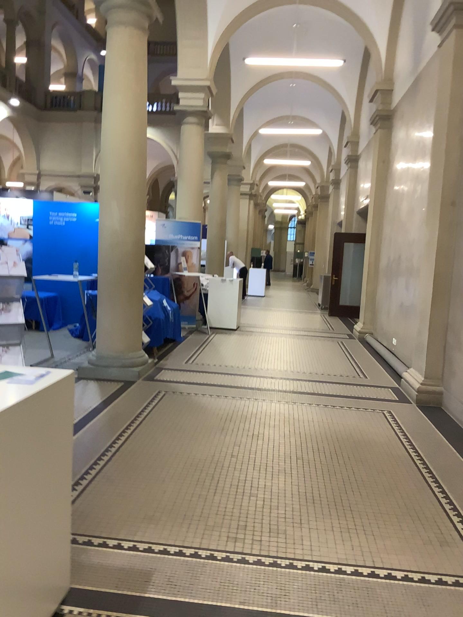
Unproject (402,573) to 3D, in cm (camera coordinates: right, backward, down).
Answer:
(84, -250, 132)

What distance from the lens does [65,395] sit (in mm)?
2021

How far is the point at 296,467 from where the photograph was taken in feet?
12.1

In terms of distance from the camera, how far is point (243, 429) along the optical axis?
174 inches

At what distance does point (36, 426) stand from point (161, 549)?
1.15 meters

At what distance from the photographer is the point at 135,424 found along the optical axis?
4.37 metres

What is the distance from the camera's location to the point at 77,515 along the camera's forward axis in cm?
282

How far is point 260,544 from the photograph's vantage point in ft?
8.82

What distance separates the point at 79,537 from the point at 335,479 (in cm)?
172

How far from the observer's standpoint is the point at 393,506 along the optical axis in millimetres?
3170

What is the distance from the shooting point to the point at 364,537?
9.20 feet

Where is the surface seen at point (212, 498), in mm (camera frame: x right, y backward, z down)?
(-112, -3152, 1208)

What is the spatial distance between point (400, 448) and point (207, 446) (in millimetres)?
1533

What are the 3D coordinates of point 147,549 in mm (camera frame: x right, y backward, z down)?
(-417, -2574, 1240)

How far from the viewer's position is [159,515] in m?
2.91
